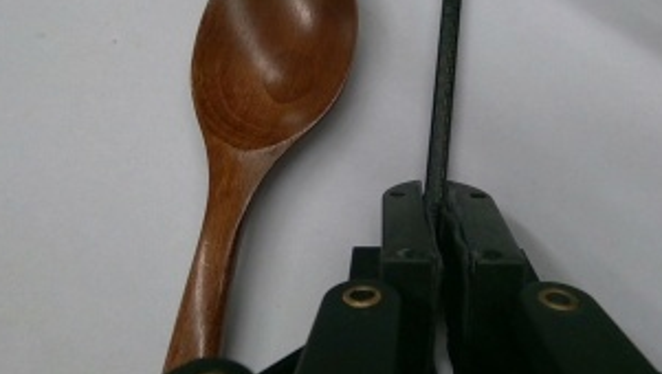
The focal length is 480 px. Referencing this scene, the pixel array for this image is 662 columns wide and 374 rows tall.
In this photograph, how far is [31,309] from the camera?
4.63 inches

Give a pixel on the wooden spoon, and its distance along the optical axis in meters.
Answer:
(265,62), 0.120 meters

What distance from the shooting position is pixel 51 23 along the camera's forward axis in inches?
5.93

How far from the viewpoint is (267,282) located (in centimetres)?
11.2

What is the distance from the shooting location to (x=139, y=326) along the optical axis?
113mm

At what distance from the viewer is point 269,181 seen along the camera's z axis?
12.2 centimetres

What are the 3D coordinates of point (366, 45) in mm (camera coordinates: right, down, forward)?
(10, -40, 133)

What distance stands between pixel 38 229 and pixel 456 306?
0.343ft

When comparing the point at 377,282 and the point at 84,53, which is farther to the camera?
the point at 84,53

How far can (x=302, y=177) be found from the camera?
4.76 inches

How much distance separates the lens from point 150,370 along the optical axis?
10.9 centimetres

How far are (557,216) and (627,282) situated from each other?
0.068 ft

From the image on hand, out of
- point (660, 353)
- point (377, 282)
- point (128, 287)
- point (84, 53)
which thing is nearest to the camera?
point (377, 282)

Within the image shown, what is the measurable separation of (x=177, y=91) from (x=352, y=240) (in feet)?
0.213

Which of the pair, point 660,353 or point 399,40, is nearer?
point 660,353

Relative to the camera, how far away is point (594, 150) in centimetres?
11.2

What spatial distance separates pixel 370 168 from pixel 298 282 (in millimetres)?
33

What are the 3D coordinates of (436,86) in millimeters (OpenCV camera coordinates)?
(28, -26, 124)
